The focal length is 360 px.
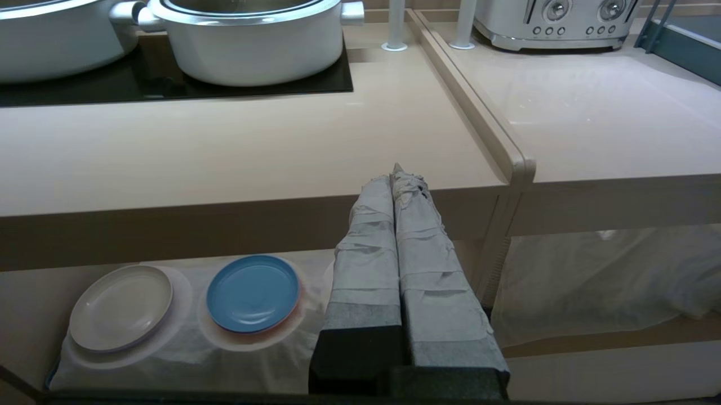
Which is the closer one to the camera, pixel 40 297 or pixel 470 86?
pixel 470 86

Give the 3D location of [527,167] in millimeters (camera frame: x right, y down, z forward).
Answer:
(191, -43, 416)

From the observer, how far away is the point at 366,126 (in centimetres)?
52.1

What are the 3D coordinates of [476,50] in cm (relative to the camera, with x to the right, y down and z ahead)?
(24.3, -32.8, 76.4)

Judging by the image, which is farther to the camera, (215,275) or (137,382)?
(215,275)

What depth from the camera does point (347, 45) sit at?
0.78m

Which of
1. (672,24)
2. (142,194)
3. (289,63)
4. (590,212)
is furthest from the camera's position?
(672,24)

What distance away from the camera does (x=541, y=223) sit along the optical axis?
0.47 metres

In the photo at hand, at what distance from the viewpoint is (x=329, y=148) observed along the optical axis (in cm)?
47.9

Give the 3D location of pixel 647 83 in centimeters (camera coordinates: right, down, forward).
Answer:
(51.0, -21.7, 64.0)

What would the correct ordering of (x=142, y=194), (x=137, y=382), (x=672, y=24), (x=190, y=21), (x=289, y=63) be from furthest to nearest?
1. (x=672, y=24)
2. (x=137, y=382)
3. (x=289, y=63)
4. (x=190, y=21)
5. (x=142, y=194)

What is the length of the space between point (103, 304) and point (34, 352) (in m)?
0.13

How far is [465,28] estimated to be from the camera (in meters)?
0.75

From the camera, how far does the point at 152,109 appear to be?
22.21 inches

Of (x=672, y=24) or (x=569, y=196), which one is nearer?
(x=569, y=196)

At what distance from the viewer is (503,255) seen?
0.68 m

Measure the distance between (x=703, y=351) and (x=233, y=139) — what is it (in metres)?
1.10

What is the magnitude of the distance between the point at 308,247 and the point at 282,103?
25.3 cm

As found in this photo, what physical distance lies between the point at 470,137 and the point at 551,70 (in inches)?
12.74

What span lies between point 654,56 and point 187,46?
89.9cm

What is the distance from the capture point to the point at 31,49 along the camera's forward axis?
0.59 meters

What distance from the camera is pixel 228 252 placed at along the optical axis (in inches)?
17.92

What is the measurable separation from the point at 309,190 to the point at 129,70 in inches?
20.19
